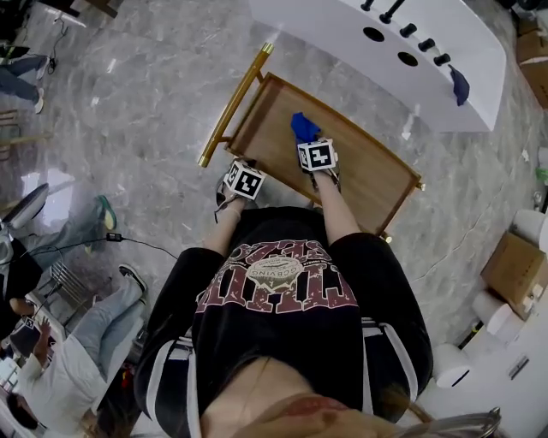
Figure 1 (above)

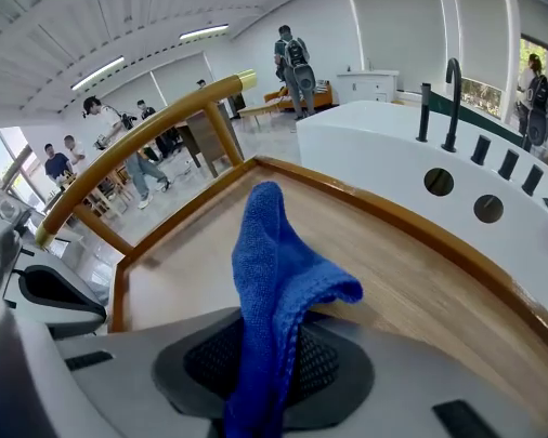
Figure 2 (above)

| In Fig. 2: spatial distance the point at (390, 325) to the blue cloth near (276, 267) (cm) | 8.3 |
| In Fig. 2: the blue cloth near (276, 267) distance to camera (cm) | 9.9 |
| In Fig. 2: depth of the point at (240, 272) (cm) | 9.7 |
